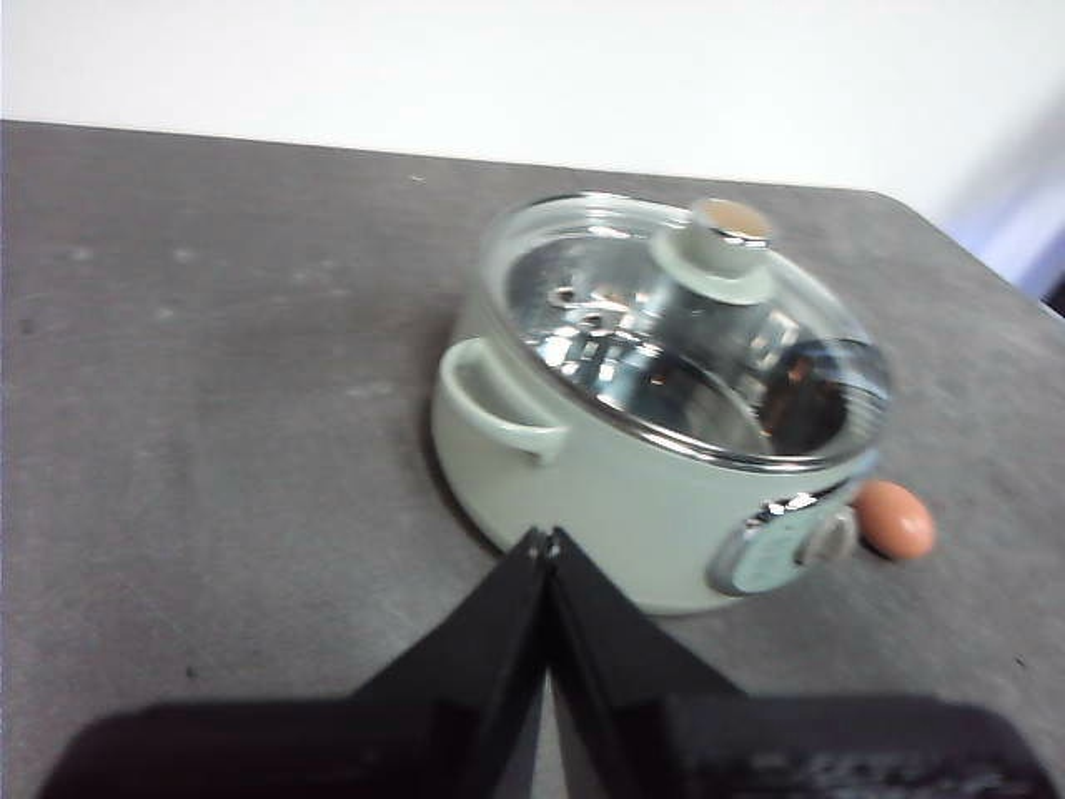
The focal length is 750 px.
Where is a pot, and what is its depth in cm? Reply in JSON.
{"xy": [633, 483], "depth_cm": 34.1}
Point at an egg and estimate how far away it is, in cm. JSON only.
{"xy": [899, 521], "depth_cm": 50.3}
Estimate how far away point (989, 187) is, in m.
1.193
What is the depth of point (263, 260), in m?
0.575
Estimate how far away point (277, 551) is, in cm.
39.0
